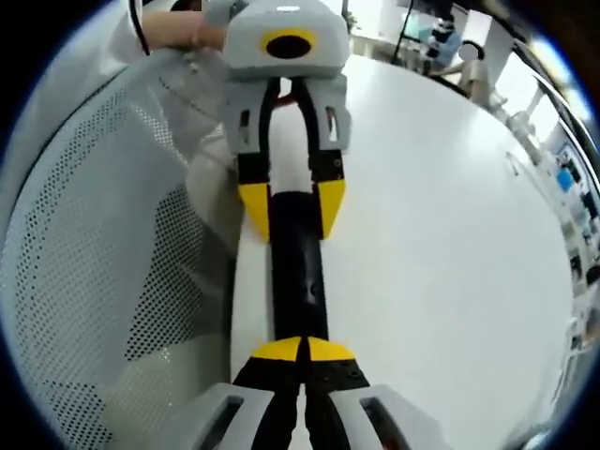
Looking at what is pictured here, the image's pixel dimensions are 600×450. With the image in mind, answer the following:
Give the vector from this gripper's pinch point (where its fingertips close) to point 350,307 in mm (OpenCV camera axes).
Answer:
(27, -5, 16)

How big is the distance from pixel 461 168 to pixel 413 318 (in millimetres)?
255

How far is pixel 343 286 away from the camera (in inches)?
5.89

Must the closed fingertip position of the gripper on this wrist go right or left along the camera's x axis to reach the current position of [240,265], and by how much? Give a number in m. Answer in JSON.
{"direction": "left", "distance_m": 0.058}

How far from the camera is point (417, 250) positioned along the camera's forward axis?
164 mm

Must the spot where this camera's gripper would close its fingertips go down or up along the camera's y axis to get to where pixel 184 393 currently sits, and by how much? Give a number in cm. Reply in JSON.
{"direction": "down", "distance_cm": 6.1}

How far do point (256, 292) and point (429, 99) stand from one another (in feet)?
1.86

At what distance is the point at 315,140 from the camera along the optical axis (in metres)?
0.13

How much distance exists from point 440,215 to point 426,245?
5.0 centimetres

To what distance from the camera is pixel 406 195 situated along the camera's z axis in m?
0.19

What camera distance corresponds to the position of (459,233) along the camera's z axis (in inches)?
6.87

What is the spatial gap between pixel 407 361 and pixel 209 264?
191 millimetres

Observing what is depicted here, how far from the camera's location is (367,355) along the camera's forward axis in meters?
0.13

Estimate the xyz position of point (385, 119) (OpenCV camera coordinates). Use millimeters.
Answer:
(133, -191, 248)

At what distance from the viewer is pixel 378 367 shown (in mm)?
124

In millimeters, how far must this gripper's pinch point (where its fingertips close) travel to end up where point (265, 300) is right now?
41

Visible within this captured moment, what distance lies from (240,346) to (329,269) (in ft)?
0.30

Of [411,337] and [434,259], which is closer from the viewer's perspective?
[411,337]

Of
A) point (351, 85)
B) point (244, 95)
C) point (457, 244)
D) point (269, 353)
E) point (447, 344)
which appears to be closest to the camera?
point (269, 353)

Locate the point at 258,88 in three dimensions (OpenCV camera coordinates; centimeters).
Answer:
(-2.9, -10.5, 10.5)

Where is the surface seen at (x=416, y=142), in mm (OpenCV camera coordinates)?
(171, -145, 231)

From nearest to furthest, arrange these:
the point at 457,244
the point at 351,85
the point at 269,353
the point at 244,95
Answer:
the point at 269,353
the point at 244,95
the point at 457,244
the point at 351,85

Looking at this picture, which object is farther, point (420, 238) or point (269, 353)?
point (420, 238)

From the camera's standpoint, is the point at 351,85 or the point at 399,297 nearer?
the point at 399,297

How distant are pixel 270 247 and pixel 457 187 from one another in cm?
25.6

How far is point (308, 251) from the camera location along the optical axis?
145mm

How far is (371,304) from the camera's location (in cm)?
14.5
